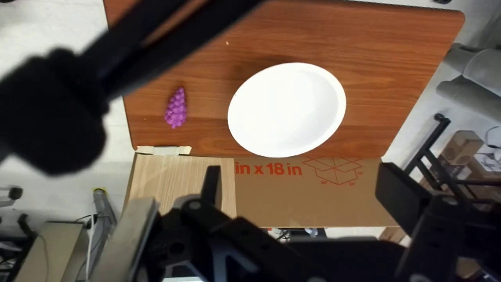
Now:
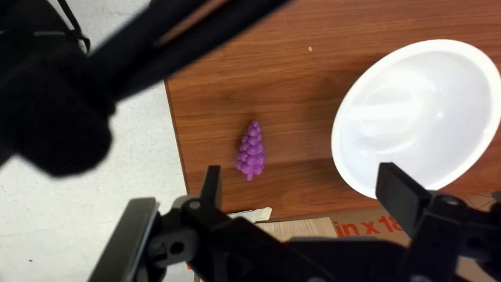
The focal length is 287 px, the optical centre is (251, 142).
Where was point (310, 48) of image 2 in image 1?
[227, 43]
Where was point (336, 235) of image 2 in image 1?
[234, 171]
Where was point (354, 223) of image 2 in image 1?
[249, 164]
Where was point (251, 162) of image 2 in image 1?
[174, 117]
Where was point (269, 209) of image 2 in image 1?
[189, 147]
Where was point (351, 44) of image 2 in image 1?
[257, 45]
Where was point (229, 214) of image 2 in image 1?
[159, 147]
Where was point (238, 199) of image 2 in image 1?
[167, 138]
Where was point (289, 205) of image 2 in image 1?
[205, 147]
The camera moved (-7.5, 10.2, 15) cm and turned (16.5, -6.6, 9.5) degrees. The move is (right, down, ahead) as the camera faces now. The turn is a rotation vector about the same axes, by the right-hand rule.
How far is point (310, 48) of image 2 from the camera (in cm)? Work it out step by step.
Same point in image 1: (227, 43)
Lens distortion: small
With the camera's turn undone = (227, 43) rotated by (-16.5, 6.6, -9.5) degrees = (252, 132)
Disparity in y = 132 - 48 = 84 px
Pixels from centre = 132 - 142 = -10 px
Depth = (focal length · move down - pixels from centre · move ahead) / disparity = (287 · 10.2 - (-10) · 15) / 84 = (2927.4 - (-150)) / 84 = 3077.4 / 84 = 36.6 cm
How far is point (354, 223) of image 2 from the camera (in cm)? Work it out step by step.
Same point in image 1: (249, 164)
Lens distortion: small
With the camera's turn undone = (249, 164) rotated by (-16.5, 6.6, -9.5) degrees = (294, 249)
Disparity in x = 294 - 354 = -60 px
Pixels from centre = 294 - 251 = 43 px
Depth = (focal length · move right - pixels from centre · move ahead) / disparity = (287 · (-7.5) - 43 · 15) / (-60) = (-2152.5 - 645) / (-60) = -2797.5 / (-60) = 46.6 cm
